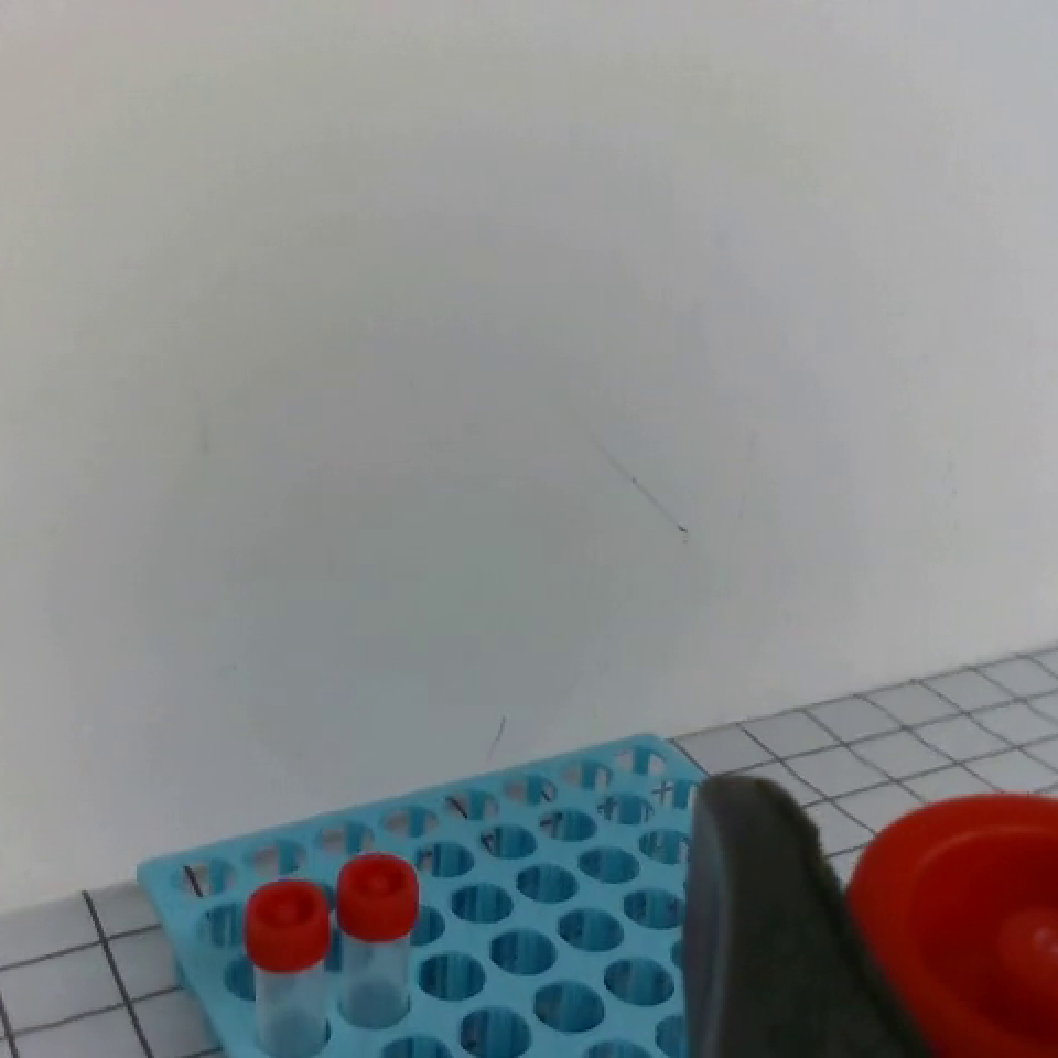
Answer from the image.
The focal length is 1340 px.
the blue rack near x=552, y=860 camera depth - 61 cm
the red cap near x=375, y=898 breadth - 3 cm
